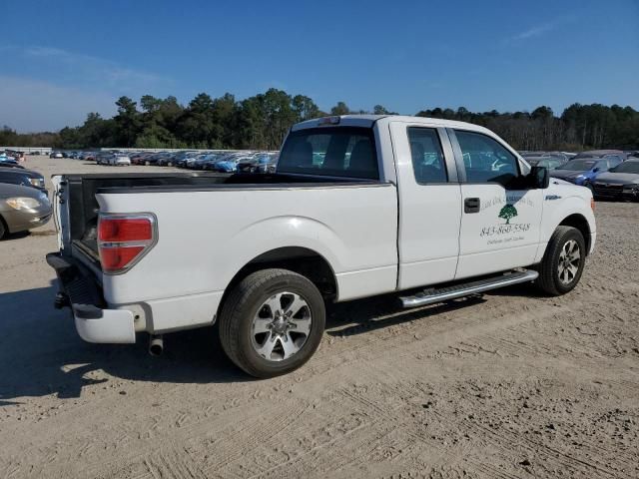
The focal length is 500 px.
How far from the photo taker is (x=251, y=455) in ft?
9.45

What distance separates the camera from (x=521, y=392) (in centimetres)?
360

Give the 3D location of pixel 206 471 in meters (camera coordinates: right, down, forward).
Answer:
(-0.62, 1.26, 2.74)

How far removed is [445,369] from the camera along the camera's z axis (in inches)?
157

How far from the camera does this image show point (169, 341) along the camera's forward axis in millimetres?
4559

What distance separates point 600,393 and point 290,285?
2.36 meters

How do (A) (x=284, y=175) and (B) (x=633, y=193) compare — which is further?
(B) (x=633, y=193)

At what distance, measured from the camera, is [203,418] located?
327cm

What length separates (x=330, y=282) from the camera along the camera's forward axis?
4109 millimetres

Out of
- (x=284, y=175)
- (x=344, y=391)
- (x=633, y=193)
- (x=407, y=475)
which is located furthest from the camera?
(x=633, y=193)

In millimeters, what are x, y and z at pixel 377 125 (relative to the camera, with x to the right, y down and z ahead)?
(511, -1000, 4398)

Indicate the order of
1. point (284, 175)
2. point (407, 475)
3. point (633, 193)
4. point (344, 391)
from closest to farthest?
1. point (407, 475)
2. point (344, 391)
3. point (284, 175)
4. point (633, 193)

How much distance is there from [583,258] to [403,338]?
9.54 feet

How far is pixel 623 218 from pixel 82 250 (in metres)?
14.4

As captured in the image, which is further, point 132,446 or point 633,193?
point 633,193

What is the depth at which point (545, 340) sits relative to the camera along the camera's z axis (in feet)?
15.1

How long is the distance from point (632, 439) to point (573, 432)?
1.06 ft

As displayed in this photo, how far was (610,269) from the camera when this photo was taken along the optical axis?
7.27 meters

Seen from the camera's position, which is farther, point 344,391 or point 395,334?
point 395,334

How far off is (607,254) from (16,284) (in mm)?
8870

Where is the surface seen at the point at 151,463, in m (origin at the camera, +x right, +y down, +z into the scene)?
(-0.94, 1.25, 2.80)

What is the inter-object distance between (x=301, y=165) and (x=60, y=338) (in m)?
2.84

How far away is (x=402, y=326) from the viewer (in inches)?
194
